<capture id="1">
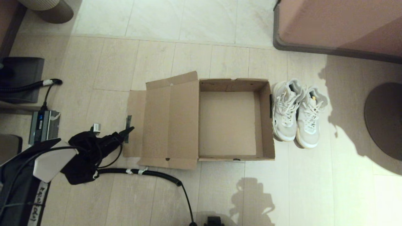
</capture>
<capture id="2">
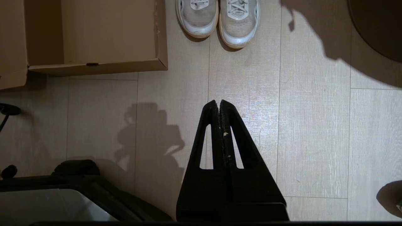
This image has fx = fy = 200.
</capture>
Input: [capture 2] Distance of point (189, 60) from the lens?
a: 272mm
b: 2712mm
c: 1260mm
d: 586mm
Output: d
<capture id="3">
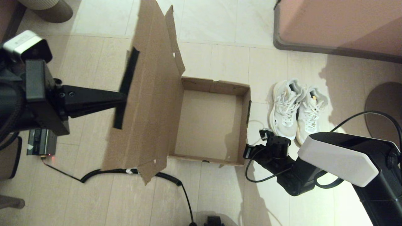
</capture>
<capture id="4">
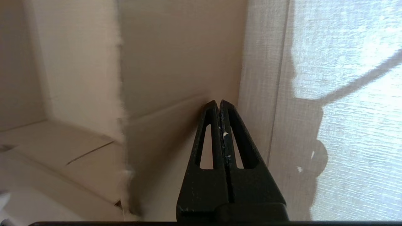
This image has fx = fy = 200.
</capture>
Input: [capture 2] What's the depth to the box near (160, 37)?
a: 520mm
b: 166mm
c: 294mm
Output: a
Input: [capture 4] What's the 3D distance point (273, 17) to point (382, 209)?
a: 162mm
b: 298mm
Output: a
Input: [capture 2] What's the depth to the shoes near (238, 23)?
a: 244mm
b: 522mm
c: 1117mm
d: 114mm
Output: b
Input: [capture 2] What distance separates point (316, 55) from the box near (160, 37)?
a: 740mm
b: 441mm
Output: b
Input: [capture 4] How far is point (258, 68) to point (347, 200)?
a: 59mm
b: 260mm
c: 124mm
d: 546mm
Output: c
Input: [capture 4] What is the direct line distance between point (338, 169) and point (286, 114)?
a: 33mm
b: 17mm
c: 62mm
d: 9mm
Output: c
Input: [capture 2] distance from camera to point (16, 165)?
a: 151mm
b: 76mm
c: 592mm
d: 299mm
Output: c
